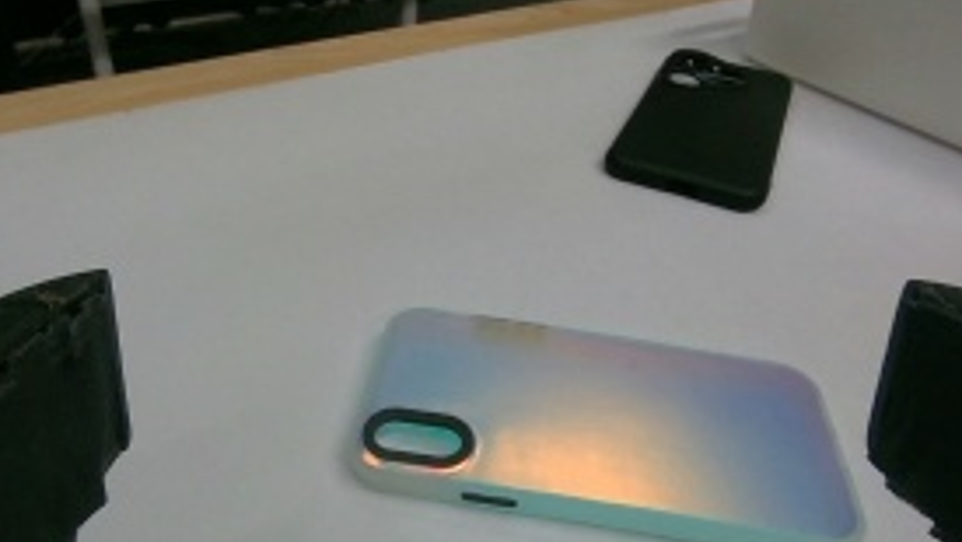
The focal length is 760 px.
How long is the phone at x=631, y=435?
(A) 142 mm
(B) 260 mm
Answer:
A
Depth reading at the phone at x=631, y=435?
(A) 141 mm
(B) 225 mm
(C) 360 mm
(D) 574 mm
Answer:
B
